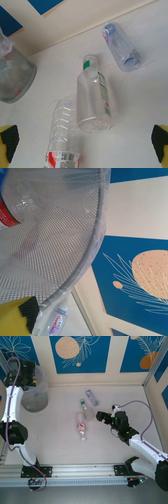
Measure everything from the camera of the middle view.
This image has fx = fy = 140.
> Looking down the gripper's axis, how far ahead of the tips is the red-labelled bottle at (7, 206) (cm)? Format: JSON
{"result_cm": 12.7}
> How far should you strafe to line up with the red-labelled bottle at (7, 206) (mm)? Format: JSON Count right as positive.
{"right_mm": -134}
